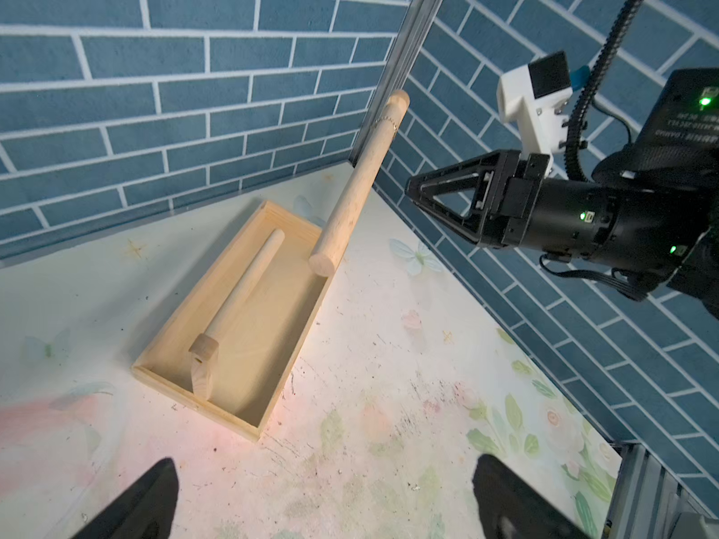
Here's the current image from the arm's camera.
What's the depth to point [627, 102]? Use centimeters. 42.0 cm
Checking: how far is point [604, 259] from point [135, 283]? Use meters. 0.484 m
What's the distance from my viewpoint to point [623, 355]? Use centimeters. 52.7 cm
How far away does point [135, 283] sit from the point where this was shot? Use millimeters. 360 mm
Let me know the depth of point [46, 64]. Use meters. 0.249 m
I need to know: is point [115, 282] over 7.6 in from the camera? Yes
